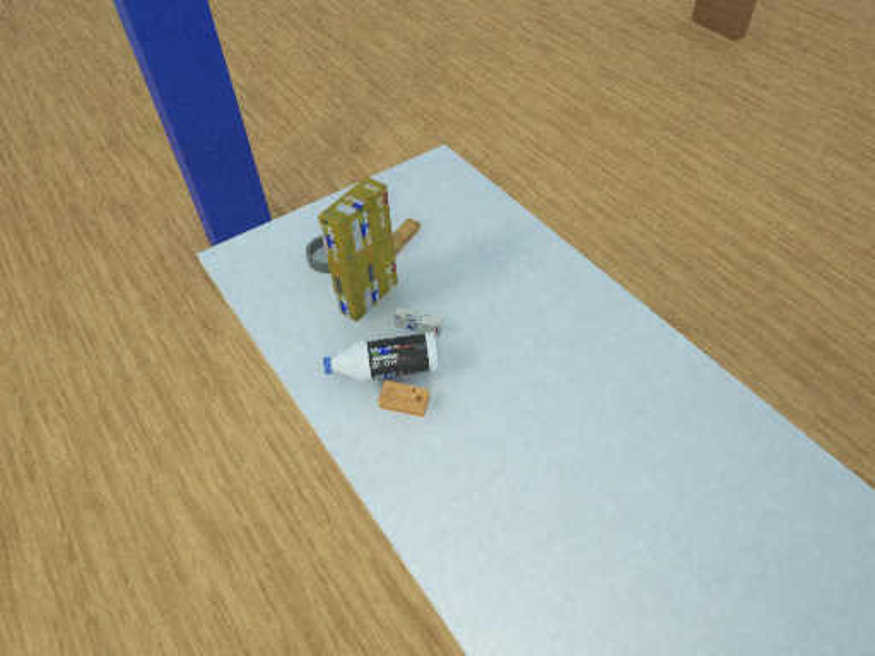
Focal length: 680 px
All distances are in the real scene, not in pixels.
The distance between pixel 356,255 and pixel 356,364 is 19 cm.
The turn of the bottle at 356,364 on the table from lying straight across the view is 8°.
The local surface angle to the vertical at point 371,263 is 0°.
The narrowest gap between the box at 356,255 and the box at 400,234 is 5 cm.
